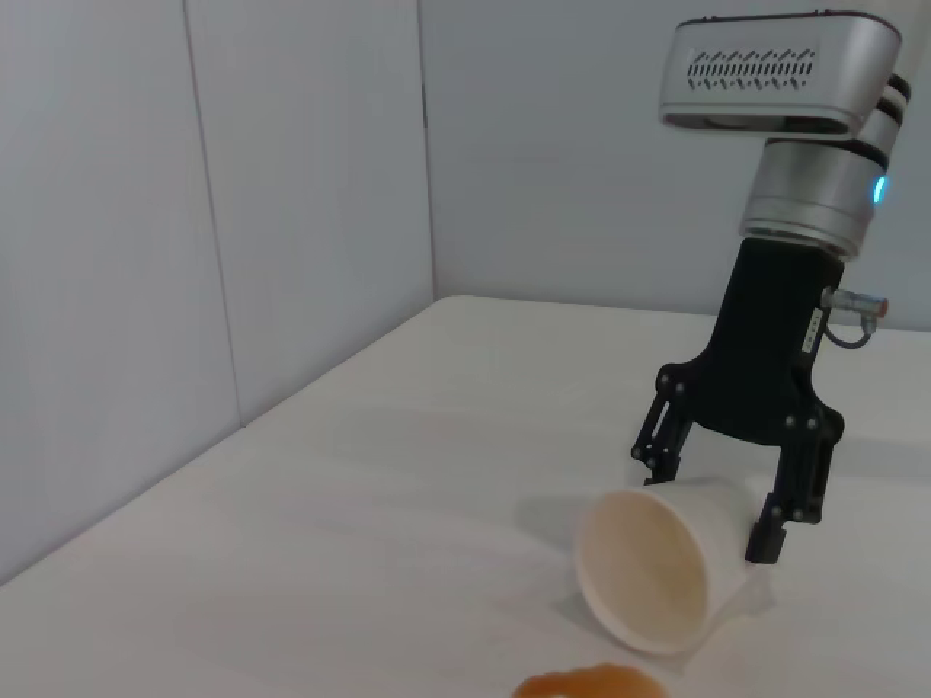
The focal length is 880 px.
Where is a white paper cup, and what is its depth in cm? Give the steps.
Location: (661, 567)
Endpoints: (576, 567), (754, 567)
Apparent span = 754 - 576 = 178 px
True span ≈ 8.1 cm
Depth = focal length · true span / apparent span = 880 · 8.1 / 178 = 40.0 cm
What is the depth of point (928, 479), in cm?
56.7
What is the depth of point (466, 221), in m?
0.959
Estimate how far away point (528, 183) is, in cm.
92.0
